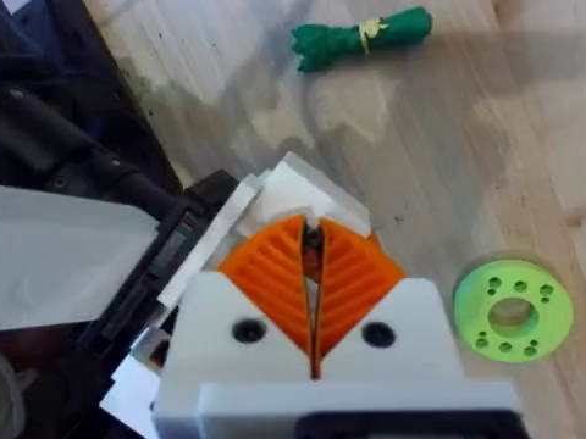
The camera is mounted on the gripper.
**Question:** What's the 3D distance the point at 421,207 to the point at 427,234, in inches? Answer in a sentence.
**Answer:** The 3D distance between the point at 421,207 and the point at 427,234 comes to 1.0 inches.

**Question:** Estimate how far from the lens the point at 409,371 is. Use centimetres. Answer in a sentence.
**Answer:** The range from the camera to the point at 409,371 is 11.9 centimetres.

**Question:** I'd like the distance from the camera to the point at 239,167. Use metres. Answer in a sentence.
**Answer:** The range from the camera to the point at 239,167 is 0.400 metres.

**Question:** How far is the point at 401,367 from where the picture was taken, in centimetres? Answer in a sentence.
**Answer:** The z-distance from the camera to the point at 401,367 is 11.9 centimetres.

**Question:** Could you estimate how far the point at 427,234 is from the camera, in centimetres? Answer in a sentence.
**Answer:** The camera sees the point at 427,234 at a depth of 38.0 centimetres.

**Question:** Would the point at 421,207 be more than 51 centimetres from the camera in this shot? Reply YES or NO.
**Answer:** NO

